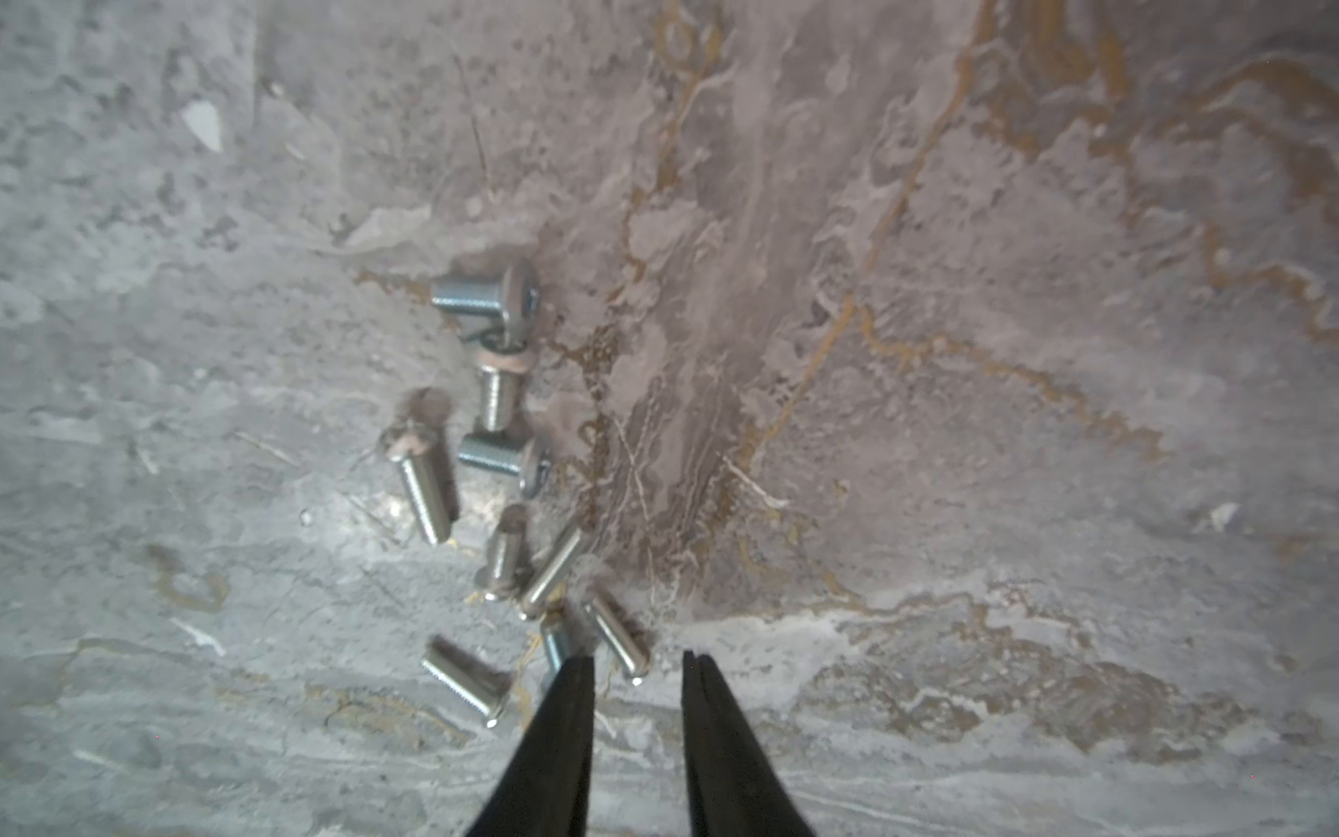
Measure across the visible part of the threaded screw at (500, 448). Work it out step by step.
Physical span ≈ 1.6 cm
Edge pixels: (472, 433), (548, 474)
Span in the image = sqrt((548 - 472)^2 + (474 - 433)^2) = 86 px
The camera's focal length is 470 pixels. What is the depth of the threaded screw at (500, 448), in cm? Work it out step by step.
Depth = focal length * physical span / span in the image = 470 * 1.6 / 86 = 8.7 cm
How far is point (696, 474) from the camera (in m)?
0.094
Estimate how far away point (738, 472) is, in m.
0.094
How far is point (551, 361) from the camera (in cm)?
8.4
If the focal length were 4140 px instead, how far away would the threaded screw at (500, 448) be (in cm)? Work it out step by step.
Depth = focal length * physical span / span in the image = 4140 * 1.6 / 86 = 77.0 cm
